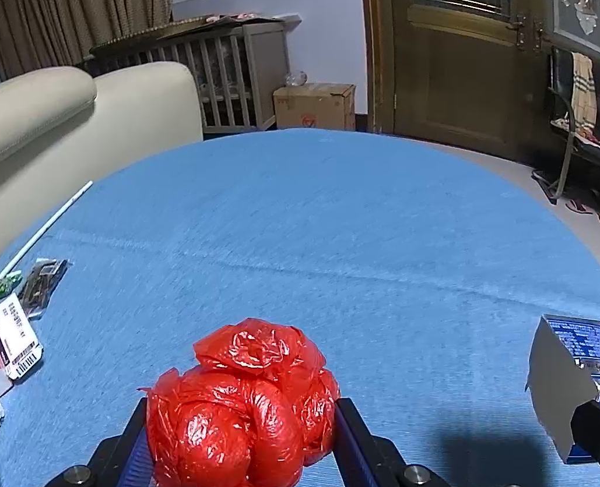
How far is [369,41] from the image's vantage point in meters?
2.090

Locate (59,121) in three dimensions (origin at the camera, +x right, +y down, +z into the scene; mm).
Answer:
(-396, -236, 494)

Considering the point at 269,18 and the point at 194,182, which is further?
the point at 269,18

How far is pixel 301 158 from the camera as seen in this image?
1.855ft

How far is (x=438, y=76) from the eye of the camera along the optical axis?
2.130 metres

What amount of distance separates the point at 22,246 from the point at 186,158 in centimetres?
31.6

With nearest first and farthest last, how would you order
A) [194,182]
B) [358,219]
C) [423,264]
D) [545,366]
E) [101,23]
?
[545,366] < [423,264] < [358,219] < [194,182] < [101,23]

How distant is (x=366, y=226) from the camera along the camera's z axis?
0.399 metres

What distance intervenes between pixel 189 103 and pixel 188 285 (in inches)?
27.41

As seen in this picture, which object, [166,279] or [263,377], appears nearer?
[263,377]

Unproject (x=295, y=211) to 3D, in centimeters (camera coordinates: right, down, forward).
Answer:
(-0.5, -3.9, 43.0)

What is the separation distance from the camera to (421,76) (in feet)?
7.123

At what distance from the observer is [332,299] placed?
1.006 feet

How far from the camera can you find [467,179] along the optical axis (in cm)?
51.5

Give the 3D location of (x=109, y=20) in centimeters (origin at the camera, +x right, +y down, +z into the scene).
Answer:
(-142.1, -196.4, 224.8)

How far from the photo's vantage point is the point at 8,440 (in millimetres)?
180

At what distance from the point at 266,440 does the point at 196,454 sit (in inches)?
0.76

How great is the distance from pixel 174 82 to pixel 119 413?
80.3 cm

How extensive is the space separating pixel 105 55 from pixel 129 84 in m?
1.669

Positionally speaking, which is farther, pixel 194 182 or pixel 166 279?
pixel 194 182

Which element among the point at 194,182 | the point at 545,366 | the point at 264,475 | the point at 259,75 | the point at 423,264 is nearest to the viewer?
the point at 264,475

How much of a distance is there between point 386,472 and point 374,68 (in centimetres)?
251.1

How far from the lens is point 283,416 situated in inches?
3.53
